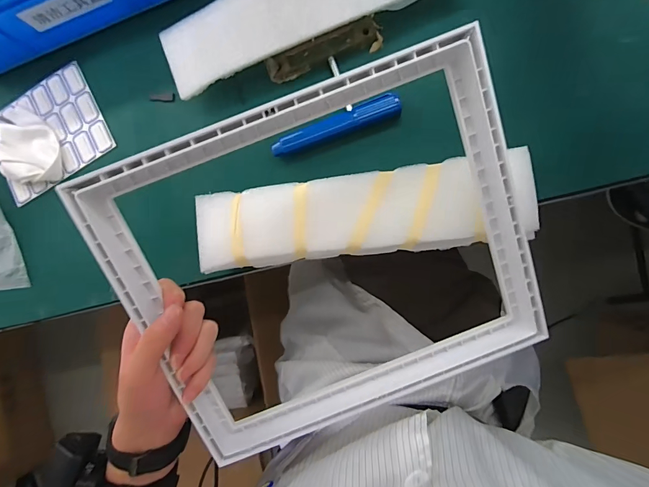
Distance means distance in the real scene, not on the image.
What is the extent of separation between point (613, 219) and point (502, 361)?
698 millimetres

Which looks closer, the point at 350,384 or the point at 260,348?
the point at 350,384

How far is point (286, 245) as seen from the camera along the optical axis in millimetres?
352

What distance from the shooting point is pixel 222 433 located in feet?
1.104

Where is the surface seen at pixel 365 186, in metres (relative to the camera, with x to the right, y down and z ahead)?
(0.039, -0.055, 0.347)

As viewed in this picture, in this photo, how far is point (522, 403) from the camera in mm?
466

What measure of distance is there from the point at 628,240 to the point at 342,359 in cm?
84.0

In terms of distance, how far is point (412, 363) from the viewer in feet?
1.118

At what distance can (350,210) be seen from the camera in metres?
0.350

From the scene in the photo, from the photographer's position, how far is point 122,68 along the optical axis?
43.7 cm

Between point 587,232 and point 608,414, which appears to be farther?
point 587,232

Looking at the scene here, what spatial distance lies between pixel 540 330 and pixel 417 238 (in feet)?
0.445

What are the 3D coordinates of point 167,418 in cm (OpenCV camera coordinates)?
(-13.8, 15.3, 31.3)

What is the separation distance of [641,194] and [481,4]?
55.5 cm

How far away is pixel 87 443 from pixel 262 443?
0.162 m

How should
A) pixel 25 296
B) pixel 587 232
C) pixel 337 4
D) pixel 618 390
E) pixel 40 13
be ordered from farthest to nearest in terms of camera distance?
pixel 587 232 > pixel 618 390 > pixel 25 296 > pixel 40 13 > pixel 337 4

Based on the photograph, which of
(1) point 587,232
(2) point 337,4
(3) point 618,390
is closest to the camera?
(2) point 337,4

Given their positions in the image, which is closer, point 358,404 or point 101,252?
point 101,252

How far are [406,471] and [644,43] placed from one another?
0.450 meters

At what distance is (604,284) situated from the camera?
0.963 metres

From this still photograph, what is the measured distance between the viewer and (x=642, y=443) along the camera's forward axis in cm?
69.0

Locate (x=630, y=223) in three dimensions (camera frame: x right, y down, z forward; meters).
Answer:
(0.739, -0.049, 0.863)

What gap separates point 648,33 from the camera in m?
0.342
